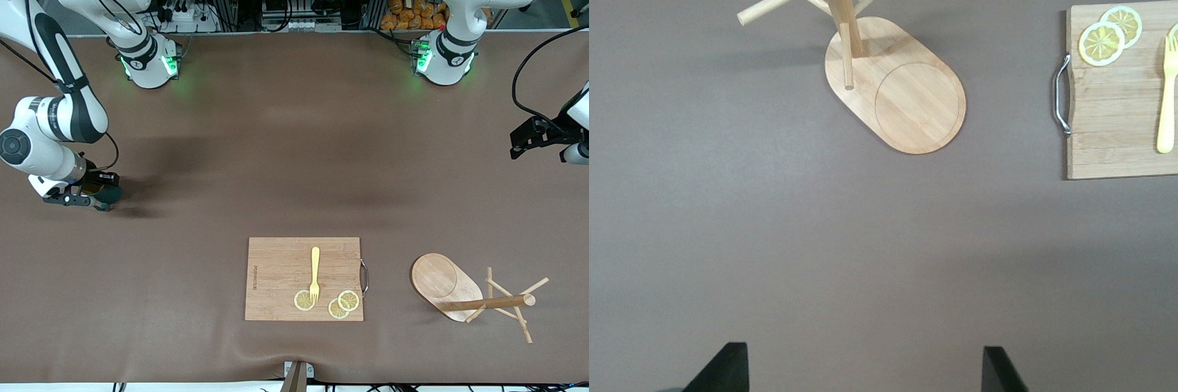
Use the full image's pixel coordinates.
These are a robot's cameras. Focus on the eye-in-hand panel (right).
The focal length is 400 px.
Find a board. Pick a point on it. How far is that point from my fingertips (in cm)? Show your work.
Where the fingertips would meet: at (866, 368), depth: about 16.4 cm
Board: at (1134, 121), depth: about 55.9 cm
Ahead = object depth - fingertip depth = 55.9 - 16.4 = 39.5 cm
Right of the fingertips: about 35.4 cm
Down from the fingertips: about -19.9 cm
Straight-line distance = sqrt(ahead^2 + right^2 + down^2) = sqrt(39.5^2 + 35.4^2 + (-19.9)^2) = 56.7 cm
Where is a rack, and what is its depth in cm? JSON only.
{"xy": [908, 96], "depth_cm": 56.1}
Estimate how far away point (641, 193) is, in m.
0.583
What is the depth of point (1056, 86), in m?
0.564
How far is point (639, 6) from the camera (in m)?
0.556
